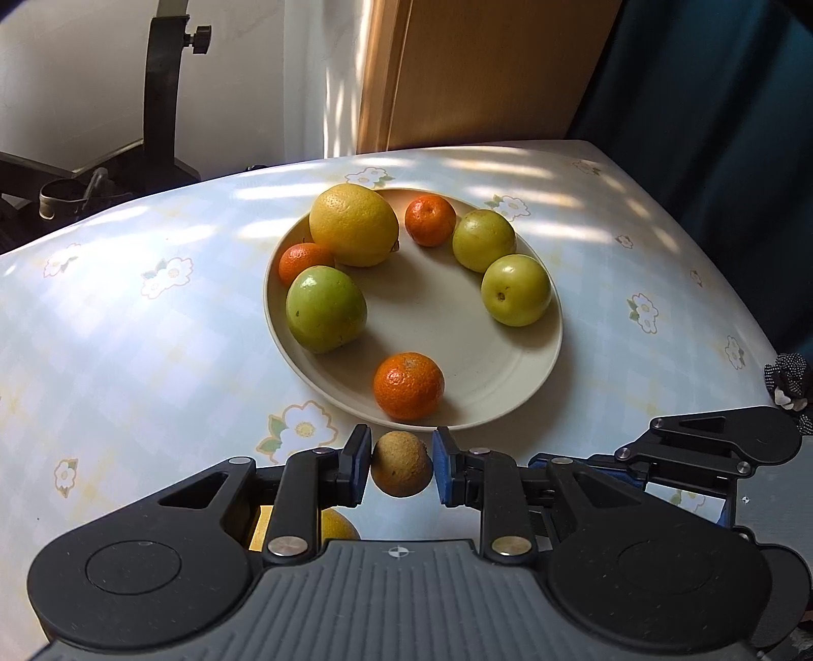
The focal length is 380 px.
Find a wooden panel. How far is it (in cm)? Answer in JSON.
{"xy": [482, 71], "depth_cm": 34.9}
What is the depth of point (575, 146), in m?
0.464
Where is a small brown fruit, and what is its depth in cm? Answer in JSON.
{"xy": [401, 470], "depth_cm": 14.1}
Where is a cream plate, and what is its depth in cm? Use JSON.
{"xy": [508, 376], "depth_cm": 23.5}
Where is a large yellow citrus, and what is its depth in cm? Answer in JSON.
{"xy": [353, 226], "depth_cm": 22.8}
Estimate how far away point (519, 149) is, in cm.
42.1
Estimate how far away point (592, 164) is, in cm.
43.9
